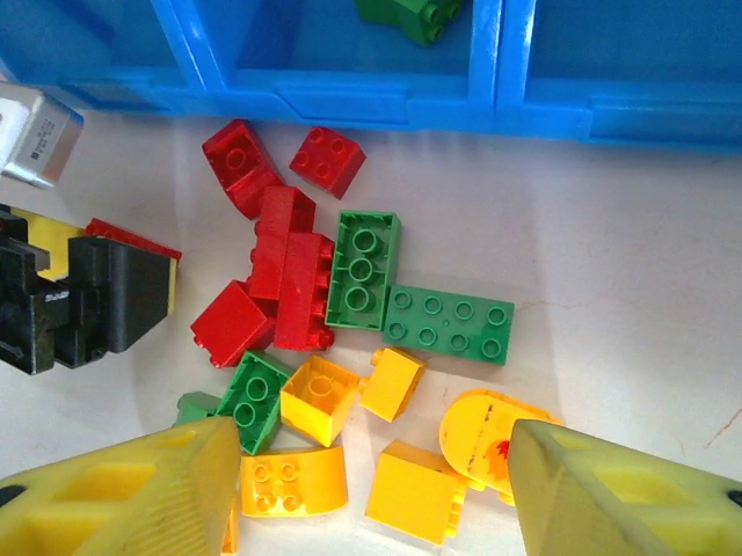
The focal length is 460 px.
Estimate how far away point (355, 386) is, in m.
0.248
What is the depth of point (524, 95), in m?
0.200
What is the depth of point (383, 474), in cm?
21.7
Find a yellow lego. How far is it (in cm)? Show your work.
Location: (319, 400)
Edge pixels: (300, 432), (334, 364)
Span in pixels = sqrt((334 - 300)^2 + (432 - 364)^2) = 76 px
Actual span ≈ 4.1 cm
Depth = focal length * actual span / span in pixels = 460 * 4.1 / 76 = 24.8 cm
